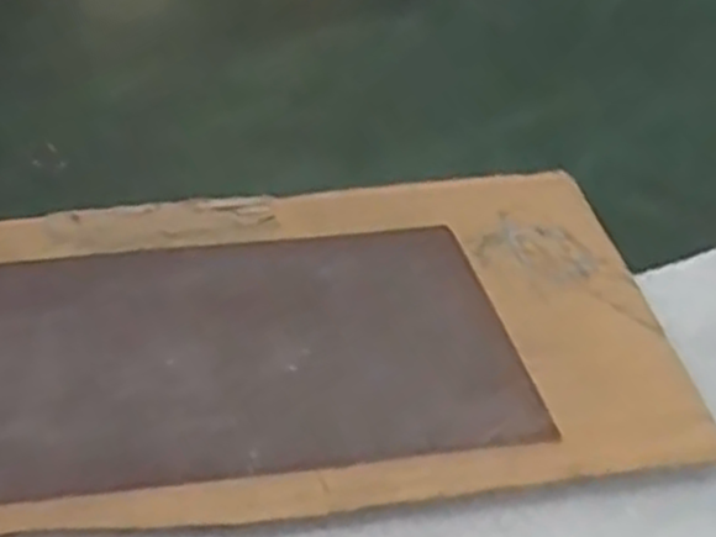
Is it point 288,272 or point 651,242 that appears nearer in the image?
point 288,272

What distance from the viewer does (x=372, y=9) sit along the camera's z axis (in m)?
0.477

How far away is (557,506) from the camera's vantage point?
315 millimetres

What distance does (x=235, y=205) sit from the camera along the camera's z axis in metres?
0.377

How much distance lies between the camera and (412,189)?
0.397 m

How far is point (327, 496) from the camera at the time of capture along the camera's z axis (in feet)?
0.999

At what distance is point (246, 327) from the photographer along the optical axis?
0.342 m

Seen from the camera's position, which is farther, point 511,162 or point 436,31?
point 436,31

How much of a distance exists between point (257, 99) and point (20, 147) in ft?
0.357

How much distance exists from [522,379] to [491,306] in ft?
0.106

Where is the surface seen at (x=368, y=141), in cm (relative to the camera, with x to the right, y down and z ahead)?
(0.5, -5.8, 42.6)

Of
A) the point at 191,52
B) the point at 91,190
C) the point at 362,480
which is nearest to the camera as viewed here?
the point at 362,480

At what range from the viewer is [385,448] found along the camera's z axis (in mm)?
318

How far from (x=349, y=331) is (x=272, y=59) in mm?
155

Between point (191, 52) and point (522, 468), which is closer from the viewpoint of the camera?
point (522, 468)

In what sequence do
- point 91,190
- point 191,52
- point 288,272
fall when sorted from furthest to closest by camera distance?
point 191,52
point 91,190
point 288,272

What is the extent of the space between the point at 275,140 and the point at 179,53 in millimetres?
69

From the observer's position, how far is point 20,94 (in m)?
0.418

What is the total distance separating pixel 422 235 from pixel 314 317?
0.061 metres

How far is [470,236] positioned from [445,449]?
0.315 feet

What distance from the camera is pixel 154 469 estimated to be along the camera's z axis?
303 millimetres

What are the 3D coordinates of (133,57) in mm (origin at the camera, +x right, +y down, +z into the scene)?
(-105, -99, 429)

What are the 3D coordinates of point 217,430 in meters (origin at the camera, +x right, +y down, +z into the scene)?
(-0.046, 0.053, 0.314)
